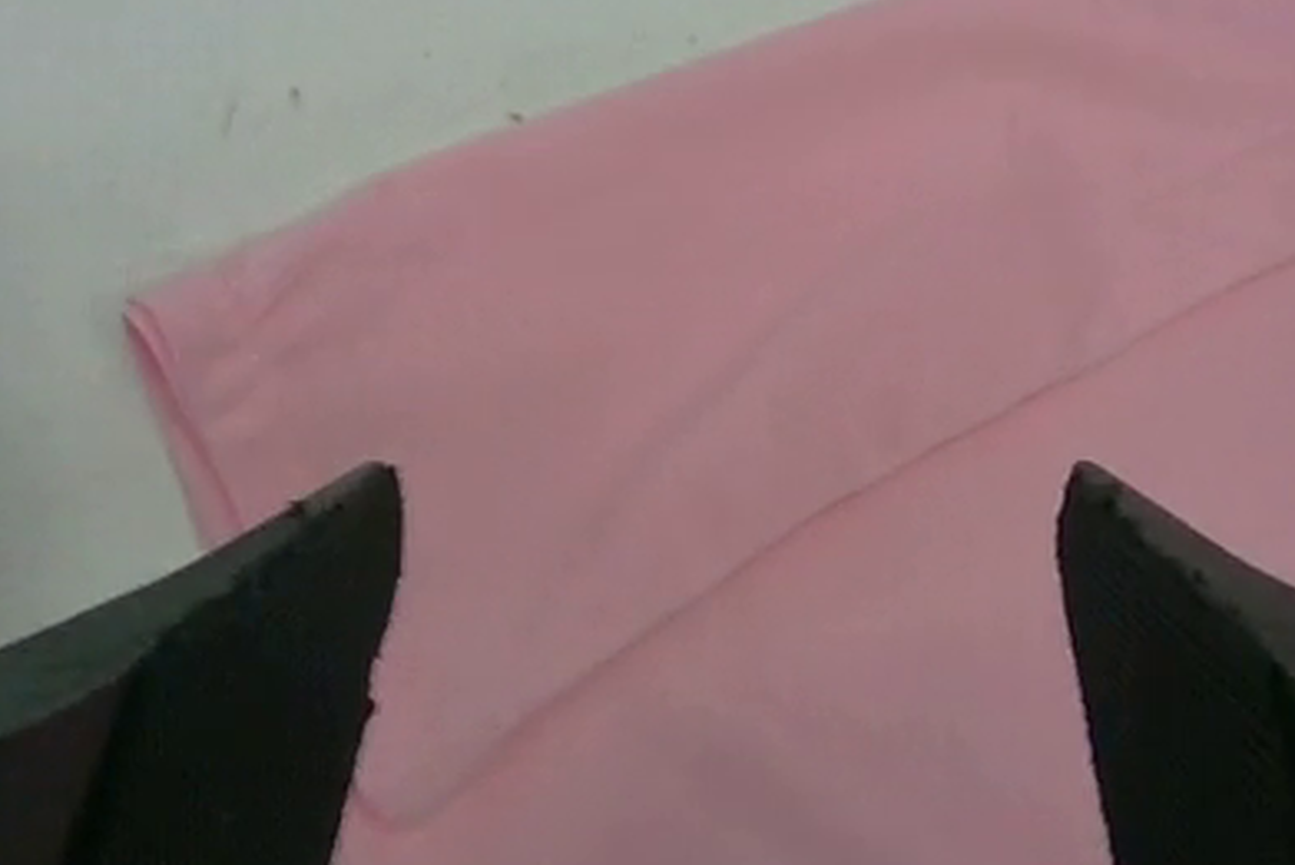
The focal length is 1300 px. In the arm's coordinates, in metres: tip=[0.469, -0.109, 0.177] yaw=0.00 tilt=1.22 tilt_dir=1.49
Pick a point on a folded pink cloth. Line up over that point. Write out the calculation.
Folded pink cloth: pixel (1031, 270)
Spot straight below the gripper: (602, 695)
Offset right in the image ~ 0.109 m
Offset up in the image ~ 0.112 m
Image right, in the arm's axes = (cos(yaw), sin(yaw)) = (cos(0.00), sin(0.00)) = (1.000, 0.000)
Image up, in the arm's axes = (-sin(yaw), cos(yaw)) = (0.000, 1.000)
Move = offset right * image right + offset up * image up = 0.109 * (1.000, 0.000) + 0.112 * (0.000, 1.000) = (0.109, 0.112) m
New position = tip + move = (0.469, -0.109) + (0.109, 0.112) = (0.578, 0.003) m
Distance to move = sqrt(0.109**2 + 0.112**2) = 0.156 m
Lined up before the move (within 0.02 m)? 0.156 >= 0.02, so no
